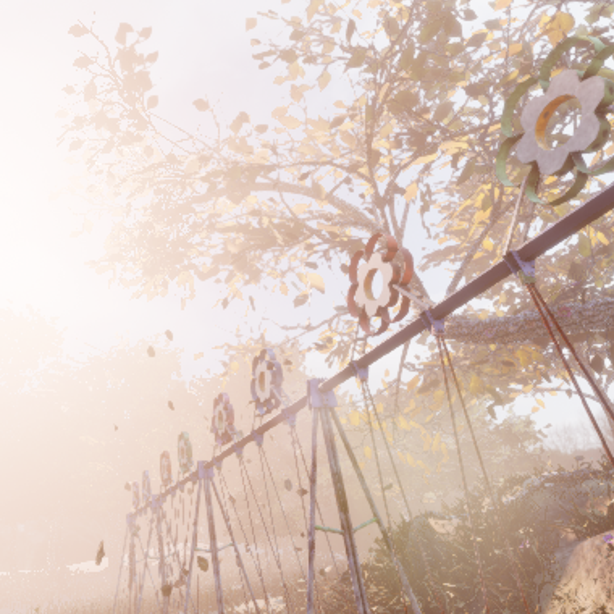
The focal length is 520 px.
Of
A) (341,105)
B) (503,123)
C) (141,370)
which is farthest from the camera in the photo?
(141,370)

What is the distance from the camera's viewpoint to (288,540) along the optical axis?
64314 millimetres

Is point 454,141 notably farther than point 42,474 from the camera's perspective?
No

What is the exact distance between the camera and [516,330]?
19.1 meters

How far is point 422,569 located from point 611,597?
4988 mm

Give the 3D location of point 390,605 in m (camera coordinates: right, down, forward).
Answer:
(2.41, 8.95, 14.91)

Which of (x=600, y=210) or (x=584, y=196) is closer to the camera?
(x=600, y=210)

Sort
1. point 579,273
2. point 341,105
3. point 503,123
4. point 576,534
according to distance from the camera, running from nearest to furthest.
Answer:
point 503,123, point 576,534, point 579,273, point 341,105

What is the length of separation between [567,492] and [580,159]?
1453cm

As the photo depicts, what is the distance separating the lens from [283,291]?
101 ft

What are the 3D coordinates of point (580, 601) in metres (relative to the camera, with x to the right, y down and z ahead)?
(5.88, 6.52, 11.54)

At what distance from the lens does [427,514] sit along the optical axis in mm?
16331

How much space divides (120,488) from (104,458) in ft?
16.2

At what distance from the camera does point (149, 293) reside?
33.7 metres

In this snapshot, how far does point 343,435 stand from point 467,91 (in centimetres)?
1508

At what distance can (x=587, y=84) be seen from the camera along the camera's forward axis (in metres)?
4.30

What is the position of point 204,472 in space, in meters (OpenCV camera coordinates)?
(-2.54, 4.08, 11.96)

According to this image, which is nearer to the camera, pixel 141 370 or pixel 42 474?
pixel 42 474

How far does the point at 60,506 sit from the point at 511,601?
66.5 meters

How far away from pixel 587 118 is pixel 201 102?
59.5 feet

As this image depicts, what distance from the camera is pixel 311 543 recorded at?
6312mm

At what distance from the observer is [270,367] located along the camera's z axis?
8.98 m

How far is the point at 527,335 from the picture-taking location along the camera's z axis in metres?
19.0
